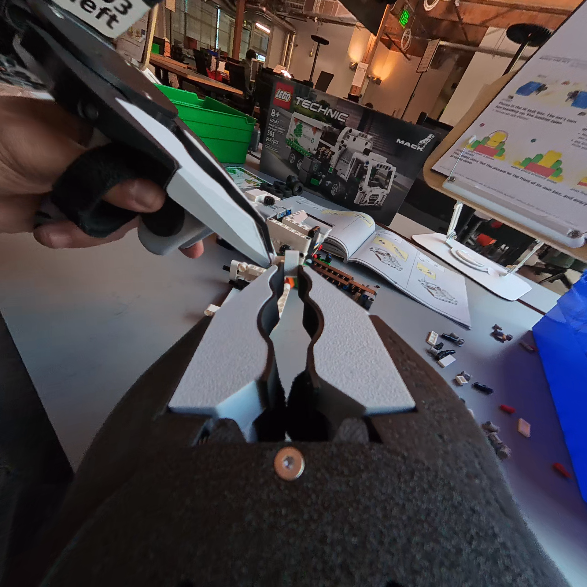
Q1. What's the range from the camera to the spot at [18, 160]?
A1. about 0.118 meters

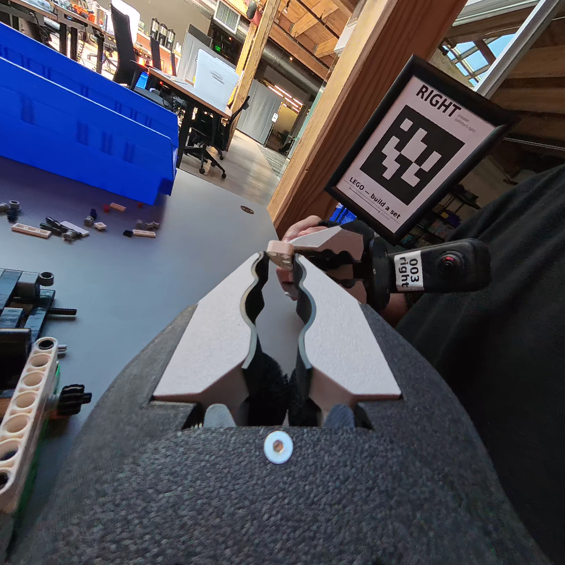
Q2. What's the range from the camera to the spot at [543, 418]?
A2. about 0.186 meters

